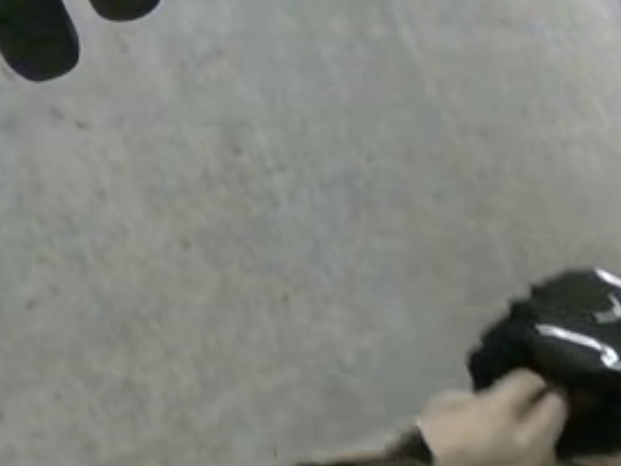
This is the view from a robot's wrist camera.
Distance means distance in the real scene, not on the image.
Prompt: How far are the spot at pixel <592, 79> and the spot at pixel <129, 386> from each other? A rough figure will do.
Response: 1.42 metres.

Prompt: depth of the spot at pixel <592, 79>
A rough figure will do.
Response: 1.87 metres.

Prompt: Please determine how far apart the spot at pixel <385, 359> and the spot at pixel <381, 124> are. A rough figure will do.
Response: 0.34 metres.

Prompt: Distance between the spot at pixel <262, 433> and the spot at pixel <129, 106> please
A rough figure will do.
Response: 0.34 metres.

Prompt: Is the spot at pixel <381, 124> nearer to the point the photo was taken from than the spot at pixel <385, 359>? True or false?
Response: False.

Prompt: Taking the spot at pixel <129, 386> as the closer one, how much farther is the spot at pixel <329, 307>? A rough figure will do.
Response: 0.22 metres.

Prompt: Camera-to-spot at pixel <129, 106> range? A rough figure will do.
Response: 0.88 metres.

